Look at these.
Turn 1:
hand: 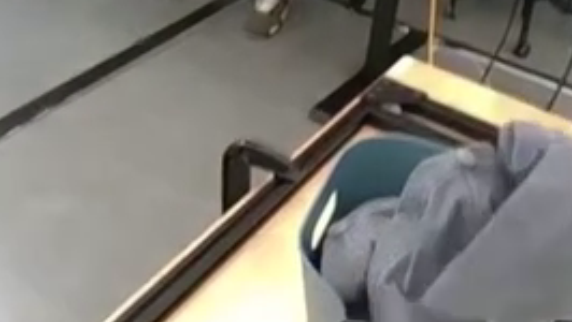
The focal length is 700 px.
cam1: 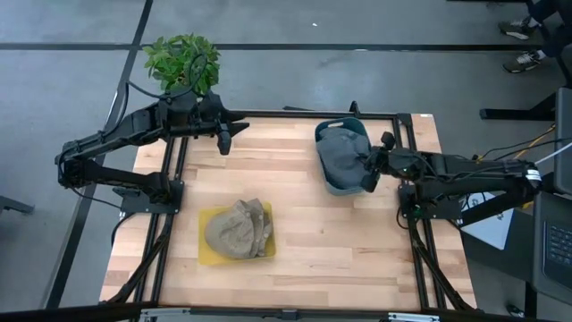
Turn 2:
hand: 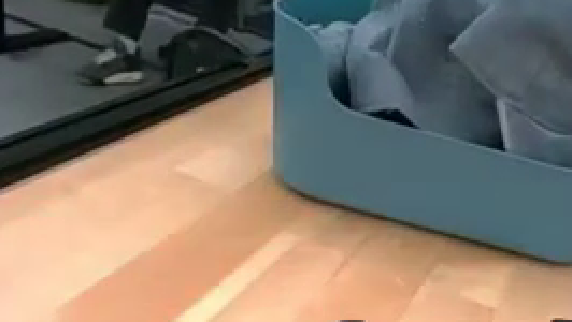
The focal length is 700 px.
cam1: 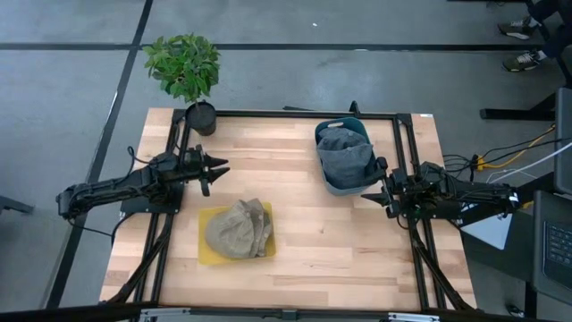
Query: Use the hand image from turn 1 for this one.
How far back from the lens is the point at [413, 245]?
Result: 0.47 m
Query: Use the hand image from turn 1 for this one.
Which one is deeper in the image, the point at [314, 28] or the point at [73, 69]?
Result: The point at [314, 28]
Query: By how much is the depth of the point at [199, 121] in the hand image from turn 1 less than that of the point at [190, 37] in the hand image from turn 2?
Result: 0.76 m
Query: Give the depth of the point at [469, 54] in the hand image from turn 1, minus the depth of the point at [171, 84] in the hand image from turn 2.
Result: 2.12 m
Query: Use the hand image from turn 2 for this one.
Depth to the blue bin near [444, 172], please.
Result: 0.44 m
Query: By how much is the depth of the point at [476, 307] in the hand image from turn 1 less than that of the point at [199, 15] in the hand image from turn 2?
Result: 2.73 m
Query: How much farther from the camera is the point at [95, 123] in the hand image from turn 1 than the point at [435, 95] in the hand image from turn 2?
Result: 1.89 m
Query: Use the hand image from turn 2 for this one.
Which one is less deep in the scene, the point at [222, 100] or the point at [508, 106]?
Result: The point at [508, 106]
